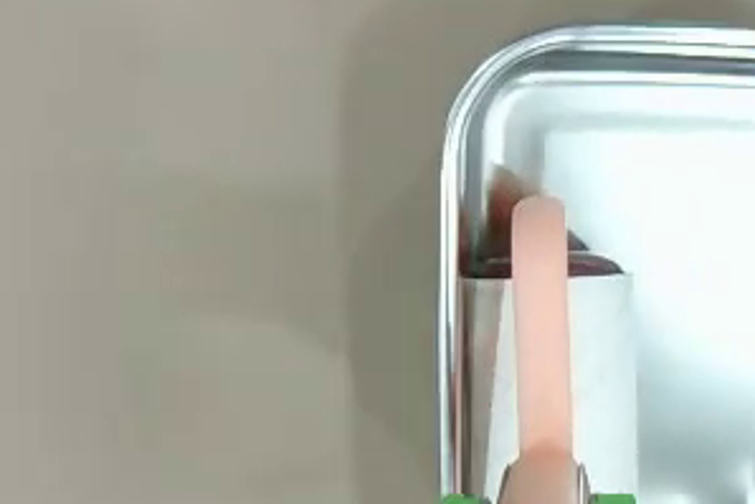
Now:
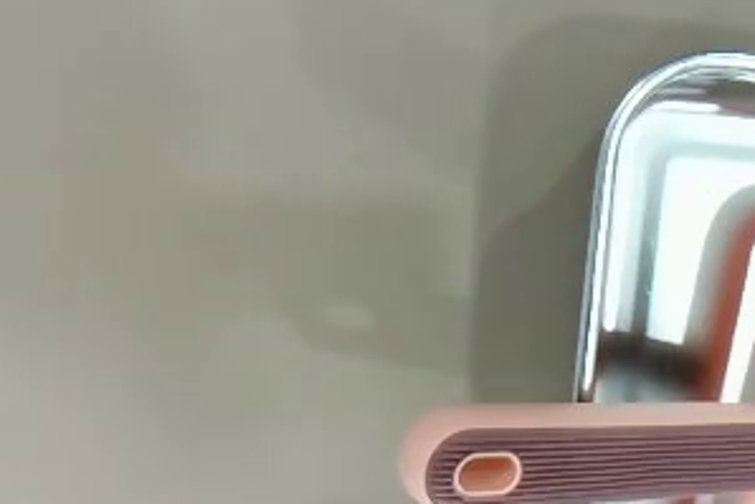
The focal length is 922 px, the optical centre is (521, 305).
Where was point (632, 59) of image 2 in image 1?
[497, 25]
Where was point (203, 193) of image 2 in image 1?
[58, 211]
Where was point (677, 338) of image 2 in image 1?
hidden
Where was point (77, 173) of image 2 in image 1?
out of view
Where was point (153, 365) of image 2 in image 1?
[32, 391]
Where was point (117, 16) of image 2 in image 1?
out of view
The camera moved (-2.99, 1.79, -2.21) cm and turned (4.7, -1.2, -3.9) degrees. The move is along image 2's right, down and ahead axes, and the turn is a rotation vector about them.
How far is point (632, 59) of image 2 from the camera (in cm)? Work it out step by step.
In image 1: (497, 25)
Lens distortion: too large to triangulate
Estimated depth ≈ 26.7 cm
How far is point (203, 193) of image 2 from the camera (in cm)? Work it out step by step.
In image 1: (58, 211)
Lens distortion: too large to triangulate
Estimated depth ≈ 26.8 cm
